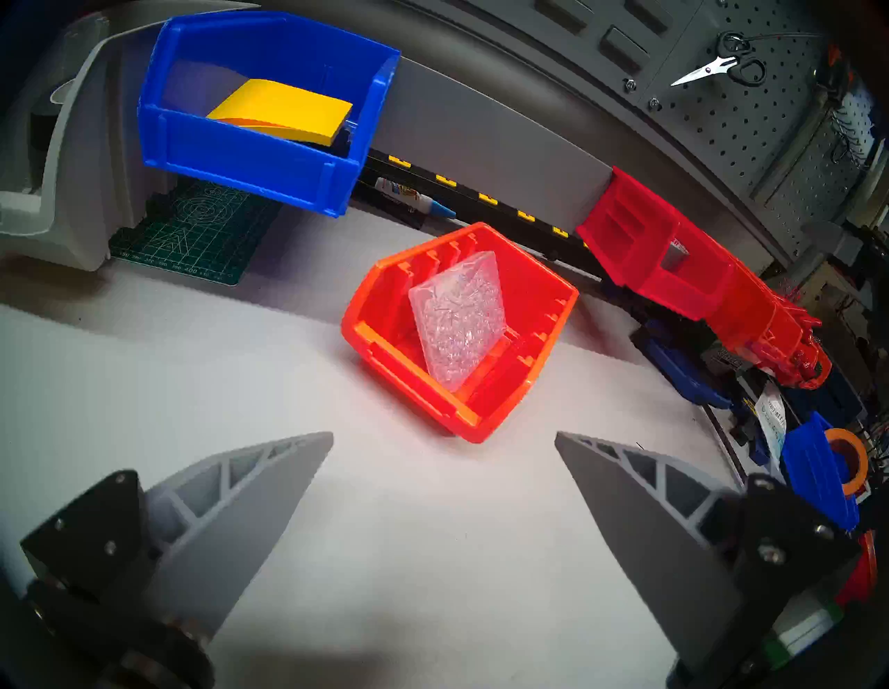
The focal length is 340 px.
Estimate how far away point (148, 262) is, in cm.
19.9
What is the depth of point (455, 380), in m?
0.23
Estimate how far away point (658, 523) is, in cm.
6.4
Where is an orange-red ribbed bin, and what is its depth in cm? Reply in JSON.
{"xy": [393, 330], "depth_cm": 23.0}
